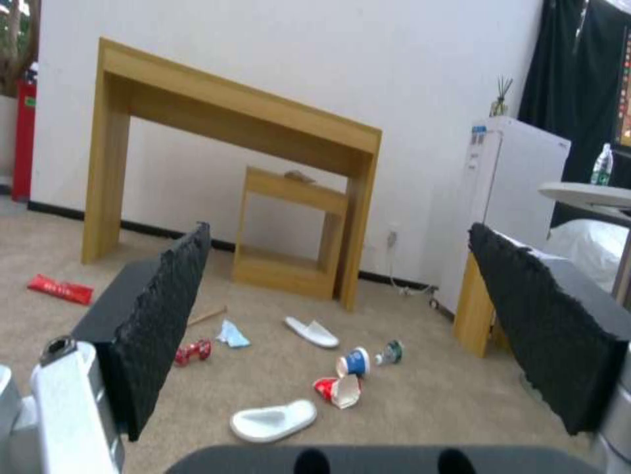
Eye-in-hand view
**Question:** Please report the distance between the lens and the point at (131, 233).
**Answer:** 2.04 meters

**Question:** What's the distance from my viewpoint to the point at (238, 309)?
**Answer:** 1.45 meters

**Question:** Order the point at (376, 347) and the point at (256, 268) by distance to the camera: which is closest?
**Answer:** the point at (376, 347)

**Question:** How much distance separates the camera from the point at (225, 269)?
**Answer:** 1.87 meters

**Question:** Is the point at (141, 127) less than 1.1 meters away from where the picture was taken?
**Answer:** no

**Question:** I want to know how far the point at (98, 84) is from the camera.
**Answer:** 1.36 meters

